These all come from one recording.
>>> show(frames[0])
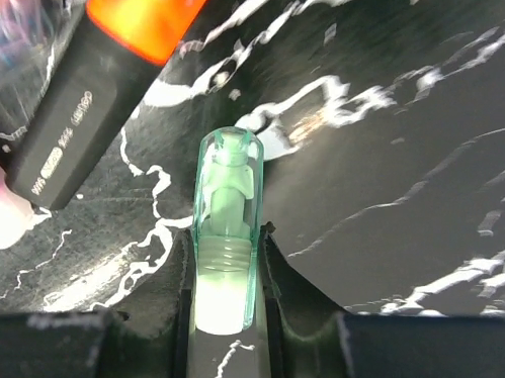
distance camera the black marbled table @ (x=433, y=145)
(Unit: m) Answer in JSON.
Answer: {"answer_m": 0.153}
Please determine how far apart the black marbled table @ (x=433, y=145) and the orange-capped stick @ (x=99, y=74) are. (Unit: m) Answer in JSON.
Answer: {"answer_m": 0.122}
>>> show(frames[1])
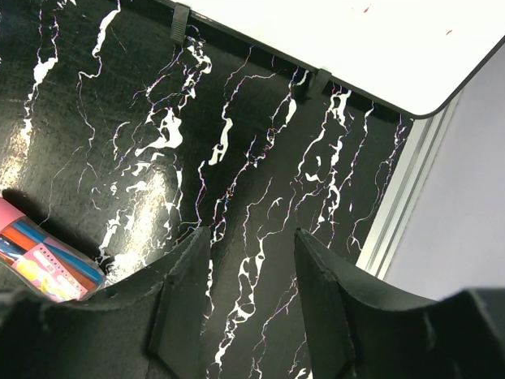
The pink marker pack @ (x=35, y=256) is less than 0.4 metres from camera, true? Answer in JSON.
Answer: {"answer": true}
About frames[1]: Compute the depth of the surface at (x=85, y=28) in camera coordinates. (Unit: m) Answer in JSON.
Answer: {"answer_m": 0.297}
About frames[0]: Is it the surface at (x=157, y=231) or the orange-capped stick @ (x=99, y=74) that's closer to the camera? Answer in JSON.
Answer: {"answer": "orange-capped stick @ (x=99, y=74)"}
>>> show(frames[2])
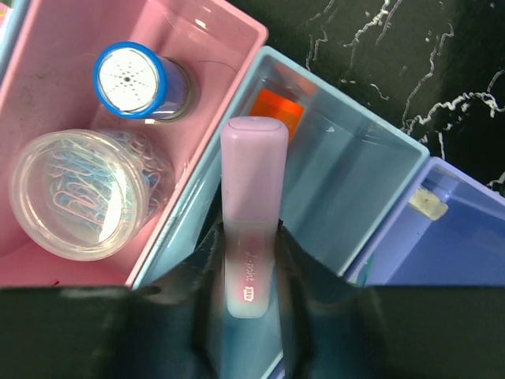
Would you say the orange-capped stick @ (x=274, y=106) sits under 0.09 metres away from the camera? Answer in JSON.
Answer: {"answer": false}
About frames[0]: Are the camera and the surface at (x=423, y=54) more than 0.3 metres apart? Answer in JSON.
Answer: {"answer": false}
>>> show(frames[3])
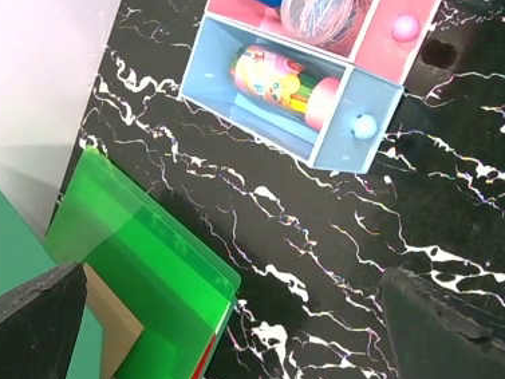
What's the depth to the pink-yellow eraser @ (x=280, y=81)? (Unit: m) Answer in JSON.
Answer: {"answer_m": 0.426}
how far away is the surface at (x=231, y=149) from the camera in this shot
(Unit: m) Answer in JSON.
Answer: {"answer_m": 0.522}
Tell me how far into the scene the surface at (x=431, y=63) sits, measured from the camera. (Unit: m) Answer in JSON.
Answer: {"answer_m": 0.395}
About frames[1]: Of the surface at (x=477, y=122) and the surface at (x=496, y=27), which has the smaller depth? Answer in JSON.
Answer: {"answer": "surface at (x=496, y=27)"}
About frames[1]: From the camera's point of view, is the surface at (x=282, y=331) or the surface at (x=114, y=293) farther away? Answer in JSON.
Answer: {"answer": "surface at (x=282, y=331)"}
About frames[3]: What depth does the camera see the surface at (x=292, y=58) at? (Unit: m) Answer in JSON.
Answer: {"answer_m": 0.427}
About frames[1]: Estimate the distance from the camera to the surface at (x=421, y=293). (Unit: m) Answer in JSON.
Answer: {"answer_m": 0.389}
